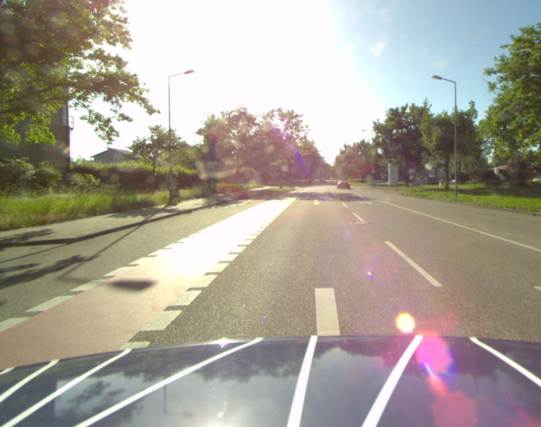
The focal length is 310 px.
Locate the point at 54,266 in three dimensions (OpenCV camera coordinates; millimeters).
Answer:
(-4507, 1066, 7574)

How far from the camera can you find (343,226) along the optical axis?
1033cm

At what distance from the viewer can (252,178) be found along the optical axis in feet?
224

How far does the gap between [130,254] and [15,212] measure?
779 cm

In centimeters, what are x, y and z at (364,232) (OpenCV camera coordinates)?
(281, 56, 892)

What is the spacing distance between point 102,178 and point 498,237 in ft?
89.8

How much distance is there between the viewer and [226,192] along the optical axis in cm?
3416

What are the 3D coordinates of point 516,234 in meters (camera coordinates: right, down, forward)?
(7.45, 0.65, 8.45)

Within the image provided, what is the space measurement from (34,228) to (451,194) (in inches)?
999

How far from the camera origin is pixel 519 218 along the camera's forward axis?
11783 mm

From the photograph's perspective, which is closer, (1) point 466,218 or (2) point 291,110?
(1) point 466,218

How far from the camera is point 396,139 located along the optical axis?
3425cm

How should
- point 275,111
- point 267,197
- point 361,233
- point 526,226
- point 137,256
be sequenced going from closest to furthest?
point 137,256 < point 361,233 < point 526,226 < point 267,197 < point 275,111

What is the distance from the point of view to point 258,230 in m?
10.4

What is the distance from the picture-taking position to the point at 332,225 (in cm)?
1063

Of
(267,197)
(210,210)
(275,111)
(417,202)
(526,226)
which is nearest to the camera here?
(526,226)

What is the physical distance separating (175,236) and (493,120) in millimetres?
15742

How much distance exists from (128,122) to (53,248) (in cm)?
747

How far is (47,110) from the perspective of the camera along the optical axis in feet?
49.5

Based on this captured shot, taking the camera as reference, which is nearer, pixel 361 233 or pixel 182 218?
pixel 361 233

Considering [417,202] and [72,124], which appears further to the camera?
[72,124]

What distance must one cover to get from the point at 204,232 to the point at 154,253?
9.40 feet

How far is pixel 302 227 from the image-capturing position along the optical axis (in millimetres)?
10520
